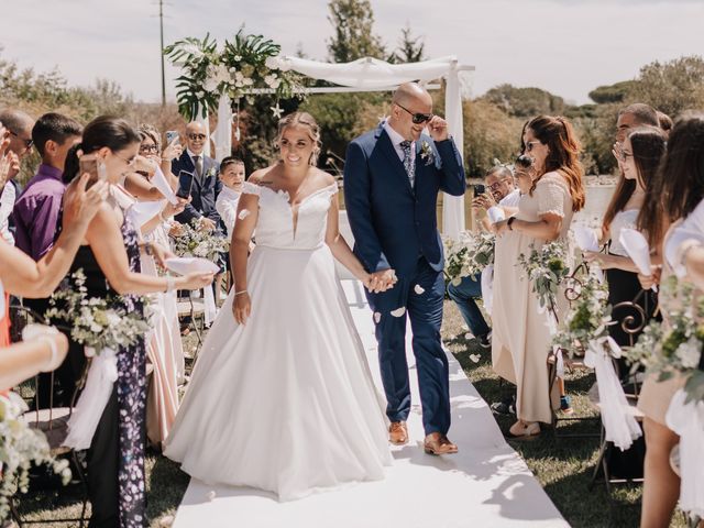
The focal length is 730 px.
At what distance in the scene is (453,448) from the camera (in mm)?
4793

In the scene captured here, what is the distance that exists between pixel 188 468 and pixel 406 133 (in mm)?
2466

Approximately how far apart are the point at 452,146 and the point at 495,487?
7.00 ft

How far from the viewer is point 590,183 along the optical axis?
1313 inches

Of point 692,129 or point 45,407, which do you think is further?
point 45,407

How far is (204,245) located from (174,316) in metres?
1.48

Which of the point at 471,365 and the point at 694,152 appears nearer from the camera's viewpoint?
the point at 694,152

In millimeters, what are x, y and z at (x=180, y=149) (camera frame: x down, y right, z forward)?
(-972, -1447, 6215)

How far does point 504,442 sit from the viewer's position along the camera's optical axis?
5.02m

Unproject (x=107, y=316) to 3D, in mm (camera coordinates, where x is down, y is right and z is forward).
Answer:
(233, -1092, 3279)

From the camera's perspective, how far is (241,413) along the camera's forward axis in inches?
169

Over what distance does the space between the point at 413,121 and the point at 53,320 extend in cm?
243

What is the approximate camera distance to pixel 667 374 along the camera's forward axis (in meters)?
2.35

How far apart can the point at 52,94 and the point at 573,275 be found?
104 feet

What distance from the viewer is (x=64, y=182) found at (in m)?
4.04

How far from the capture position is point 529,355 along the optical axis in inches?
203

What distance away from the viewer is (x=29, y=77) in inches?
1180

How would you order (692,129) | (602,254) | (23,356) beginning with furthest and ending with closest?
(602,254) > (692,129) > (23,356)

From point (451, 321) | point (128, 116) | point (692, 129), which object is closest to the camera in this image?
point (692, 129)

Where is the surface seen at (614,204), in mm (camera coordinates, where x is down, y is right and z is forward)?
(-371, 1625, 4551)

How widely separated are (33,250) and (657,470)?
3.44 m

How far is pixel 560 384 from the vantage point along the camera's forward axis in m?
5.39

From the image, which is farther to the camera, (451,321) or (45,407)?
(451,321)
